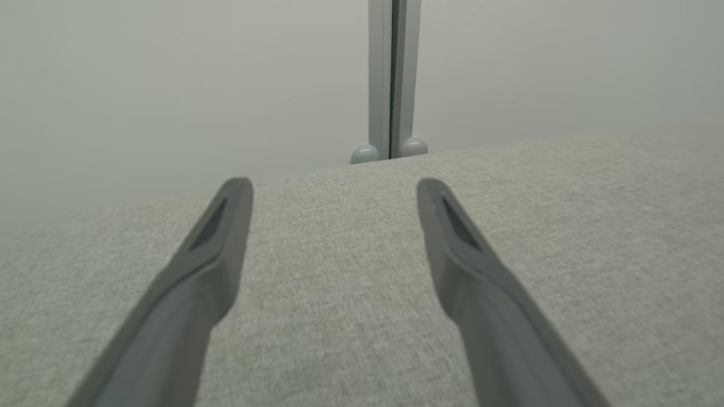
**which is nearer, pixel (111, 248) or pixel (256, 399)**
Pixel (256, 399) is nearer.

**Report the depth value at pixel (351, 253). Use mm. No need to be exact.**
Its depth is about 179 mm.

**I'd like to know which is nearer the camera: pixel (181, 377) or pixel (212, 10).**
Pixel (181, 377) is nearer the lens.

**What is the distance between pixel (387, 156) and pixel (554, 7), measured point to point? Use mm. No need to be exact.**
I get 288 mm.

**What's the camera's distance to pixel (387, 156)? Use mm. No need to be exact.**
About 579 mm from the camera.

**i need the depth for pixel (554, 7)
Use mm. No need to be exact.**
It's 535 mm away.

